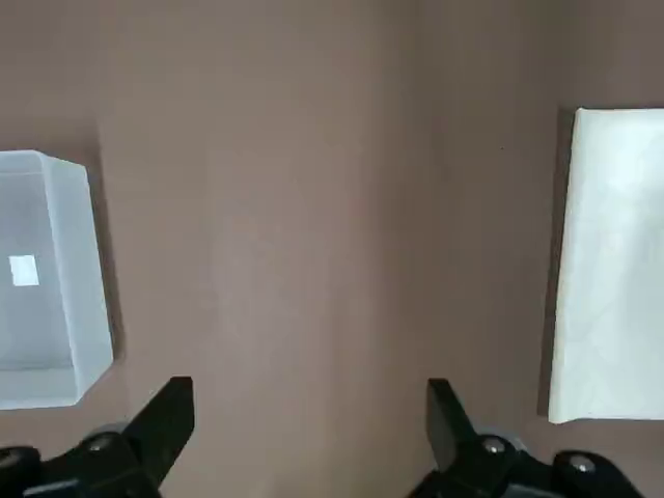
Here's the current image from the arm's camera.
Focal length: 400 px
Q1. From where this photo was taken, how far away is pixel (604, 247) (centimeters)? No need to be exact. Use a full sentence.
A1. From the viewpoint of this photo, pixel (604, 247) is 59 cm away.

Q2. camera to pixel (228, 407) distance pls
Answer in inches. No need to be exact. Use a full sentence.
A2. Seen from the camera, pixel (228, 407) lies at a depth of 25 in.

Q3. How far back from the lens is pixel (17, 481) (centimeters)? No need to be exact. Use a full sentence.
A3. From the lens, pixel (17, 481) is about 9 cm away.

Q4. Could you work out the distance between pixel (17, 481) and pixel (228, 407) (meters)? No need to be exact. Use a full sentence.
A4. Taking depth into account, pixel (17, 481) and pixel (228, 407) are 0.58 m apart.

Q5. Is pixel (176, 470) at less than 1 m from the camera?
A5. Yes

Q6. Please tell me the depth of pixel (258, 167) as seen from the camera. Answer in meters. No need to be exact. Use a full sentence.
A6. The camera is separated from pixel (258, 167) by 0.58 m.

